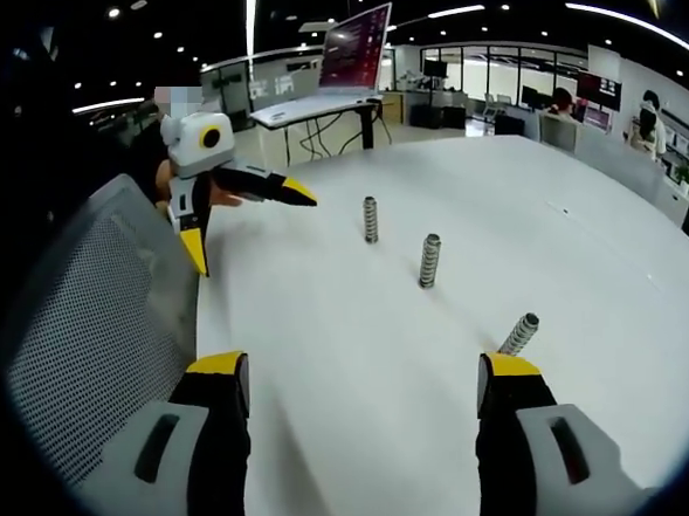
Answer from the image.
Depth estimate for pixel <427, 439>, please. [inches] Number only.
5.0
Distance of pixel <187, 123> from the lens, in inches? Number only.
7.6
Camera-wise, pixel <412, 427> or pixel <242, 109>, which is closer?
pixel <412, 427>
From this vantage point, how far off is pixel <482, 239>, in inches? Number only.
11.2
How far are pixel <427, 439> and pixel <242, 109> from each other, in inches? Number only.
240.1
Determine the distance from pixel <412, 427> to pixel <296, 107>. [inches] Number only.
24.9
